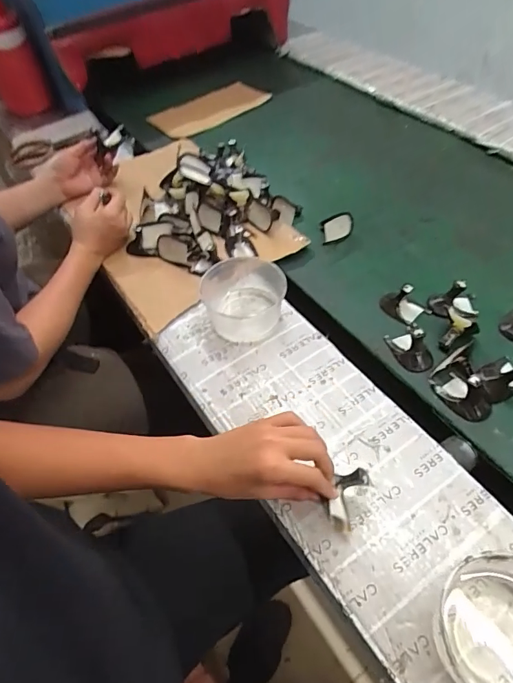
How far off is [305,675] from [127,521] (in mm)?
795

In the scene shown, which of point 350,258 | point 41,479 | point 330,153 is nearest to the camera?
point 41,479

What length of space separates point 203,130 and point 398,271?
68.8 centimetres

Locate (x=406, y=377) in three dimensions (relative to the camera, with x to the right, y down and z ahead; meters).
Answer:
(0.201, 0.048, 0.590)

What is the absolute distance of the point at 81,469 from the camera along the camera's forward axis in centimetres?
42.4

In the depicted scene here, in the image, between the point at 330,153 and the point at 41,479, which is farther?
the point at 330,153

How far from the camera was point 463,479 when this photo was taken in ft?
1.59

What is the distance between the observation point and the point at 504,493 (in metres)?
0.49

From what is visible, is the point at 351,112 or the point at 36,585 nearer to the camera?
the point at 36,585

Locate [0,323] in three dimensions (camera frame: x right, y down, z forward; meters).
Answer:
(-0.310, -0.022, 0.532)

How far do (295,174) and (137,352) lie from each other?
2.316 feet

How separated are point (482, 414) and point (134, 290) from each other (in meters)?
0.53

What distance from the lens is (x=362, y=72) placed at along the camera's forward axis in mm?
1203

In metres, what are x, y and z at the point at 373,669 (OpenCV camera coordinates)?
(0.287, 0.804, 1.073)

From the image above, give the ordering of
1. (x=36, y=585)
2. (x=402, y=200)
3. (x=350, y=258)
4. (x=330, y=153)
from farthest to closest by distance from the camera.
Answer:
(x=330, y=153) > (x=402, y=200) > (x=350, y=258) > (x=36, y=585)

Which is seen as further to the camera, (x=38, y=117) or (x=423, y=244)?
(x=38, y=117)

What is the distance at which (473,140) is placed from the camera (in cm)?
95.6

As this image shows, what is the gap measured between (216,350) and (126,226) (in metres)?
0.29

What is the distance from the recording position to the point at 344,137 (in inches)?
43.87

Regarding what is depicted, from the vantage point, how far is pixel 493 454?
1.702 ft

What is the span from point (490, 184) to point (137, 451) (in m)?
0.82

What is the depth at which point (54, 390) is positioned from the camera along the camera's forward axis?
68.6 cm

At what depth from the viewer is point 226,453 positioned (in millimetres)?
423
